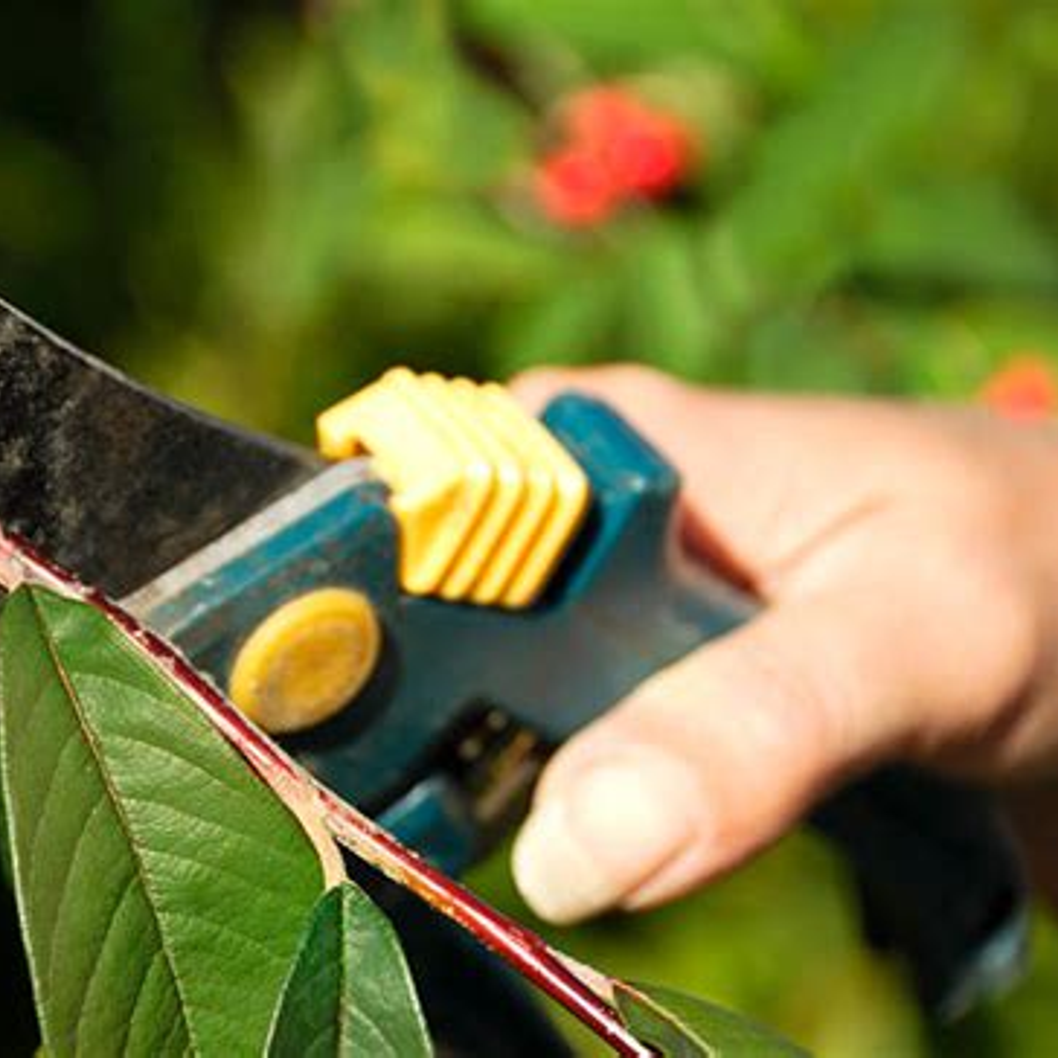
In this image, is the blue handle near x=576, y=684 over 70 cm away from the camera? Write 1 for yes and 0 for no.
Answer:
0
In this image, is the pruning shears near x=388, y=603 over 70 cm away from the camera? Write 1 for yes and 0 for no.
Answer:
0
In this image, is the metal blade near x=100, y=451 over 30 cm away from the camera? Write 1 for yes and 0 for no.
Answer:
1
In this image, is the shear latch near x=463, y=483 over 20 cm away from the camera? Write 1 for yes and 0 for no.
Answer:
1
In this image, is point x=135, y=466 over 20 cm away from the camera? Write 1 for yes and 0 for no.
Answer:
1
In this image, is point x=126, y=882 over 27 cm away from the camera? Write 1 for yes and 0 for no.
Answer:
1
